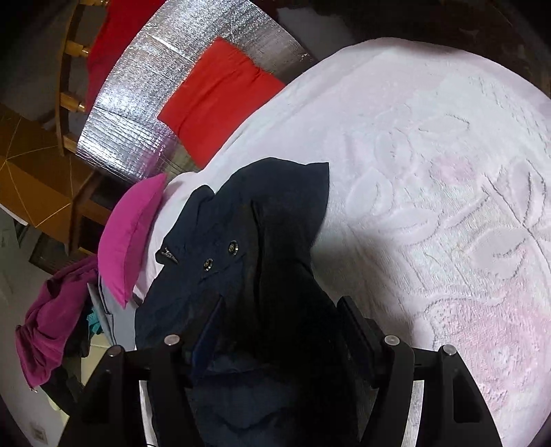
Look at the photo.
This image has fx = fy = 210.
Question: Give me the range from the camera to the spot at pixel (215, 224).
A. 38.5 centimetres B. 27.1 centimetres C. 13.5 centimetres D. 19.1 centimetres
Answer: B. 27.1 centimetres

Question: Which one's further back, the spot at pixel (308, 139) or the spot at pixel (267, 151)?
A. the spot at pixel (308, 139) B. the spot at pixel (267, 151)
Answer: B. the spot at pixel (267, 151)

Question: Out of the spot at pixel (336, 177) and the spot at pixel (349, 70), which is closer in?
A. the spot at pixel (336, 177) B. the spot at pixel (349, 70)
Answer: A. the spot at pixel (336, 177)

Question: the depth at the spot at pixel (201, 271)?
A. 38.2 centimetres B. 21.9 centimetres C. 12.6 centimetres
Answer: B. 21.9 centimetres

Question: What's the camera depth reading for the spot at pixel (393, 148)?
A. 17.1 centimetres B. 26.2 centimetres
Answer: A. 17.1 centimetres

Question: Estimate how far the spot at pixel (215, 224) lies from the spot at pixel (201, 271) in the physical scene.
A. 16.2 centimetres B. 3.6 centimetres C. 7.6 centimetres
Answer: C. 7.6 centimetres

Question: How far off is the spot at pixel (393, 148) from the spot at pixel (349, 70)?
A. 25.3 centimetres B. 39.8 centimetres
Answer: A. 25.3 centimetres

